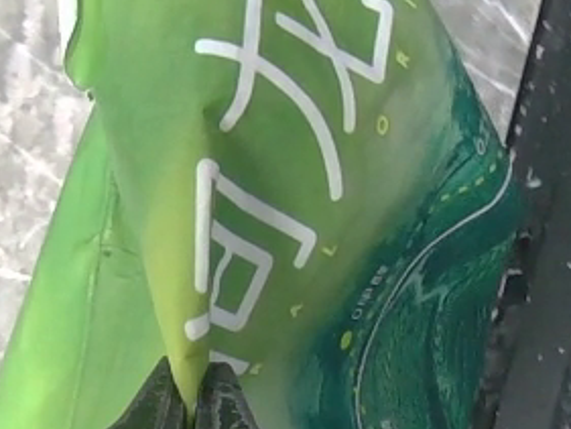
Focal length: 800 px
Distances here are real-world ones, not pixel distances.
Operator: What is the Euclidean distance between the spot at column 395, row 318 and the spot at column 82, row 330? Use a full sentence.
Robot: The actual distance between the spot at column 395, row 318 and the spot at column 82, row 330 is close to 7.9cm.
Operator: How far does the spot at column 561, row 218 lie from the point of view of this shot? Use a full sentence.
Robot: Measured from the camera, the spot at column 561, row 218 is 30.6cm away.
Operator: i need the depth for the spot at column 395, row 318
Use a full sentence.
Robot: The camera sees the spot at column 395, row 318 at a depth of 20.3cm.
